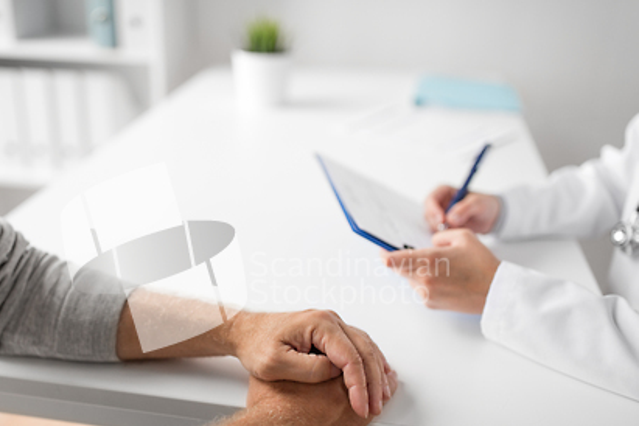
Operator: i wonder if the white flower pot at <260, 78> is wider than 0.2 metres
Options: Yes | No
Robot: No
Operator: Which one is closer up, the white flower pot at <260, 78> or the clipboard at <377, 209>?
Options: the white flower pot | the clipboard
Robot: the clipboard
